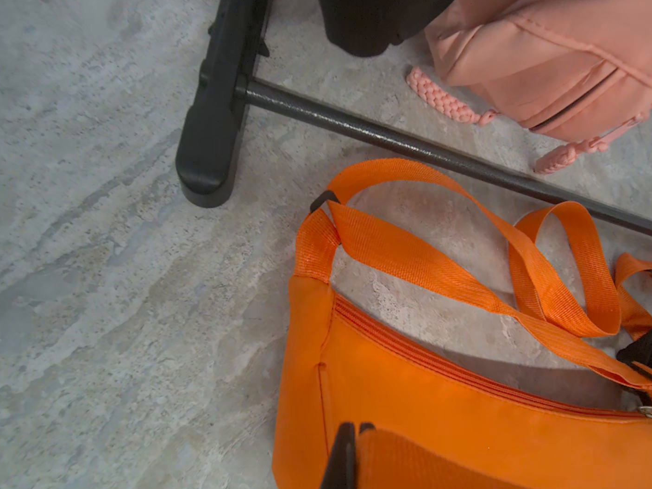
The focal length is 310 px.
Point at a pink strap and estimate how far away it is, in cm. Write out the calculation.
Location: (420, 83)
Opposite edges: (406, 77), (488, 122)
Apparent size = √((488 - 406)² + (122 - 77)²) = 94 px
True size ≈ 7.4 cm
Depth = focal length × true size / apparent size = 310 × 7.4 / 94 = 24.4 cm
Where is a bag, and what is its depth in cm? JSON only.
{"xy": [359, 374], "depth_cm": 18.0}
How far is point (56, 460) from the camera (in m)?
0.145
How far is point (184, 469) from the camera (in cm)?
16.1
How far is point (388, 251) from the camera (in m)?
0.172
